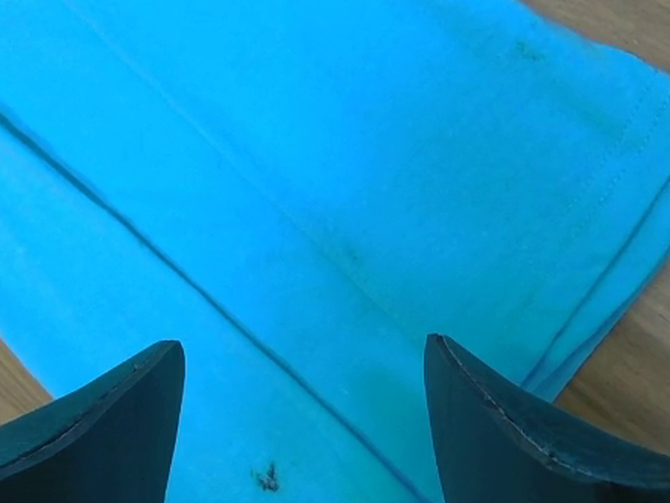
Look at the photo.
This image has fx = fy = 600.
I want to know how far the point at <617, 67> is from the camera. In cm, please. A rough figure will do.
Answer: 18 centimetres
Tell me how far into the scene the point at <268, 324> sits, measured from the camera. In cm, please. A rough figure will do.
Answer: 23 centimetres
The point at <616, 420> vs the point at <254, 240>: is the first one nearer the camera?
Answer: Yep
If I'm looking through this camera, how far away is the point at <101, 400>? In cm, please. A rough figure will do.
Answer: 10 centimetres
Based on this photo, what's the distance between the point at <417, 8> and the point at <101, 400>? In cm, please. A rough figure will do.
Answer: 16 centimetres
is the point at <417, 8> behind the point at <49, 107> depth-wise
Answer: Nope
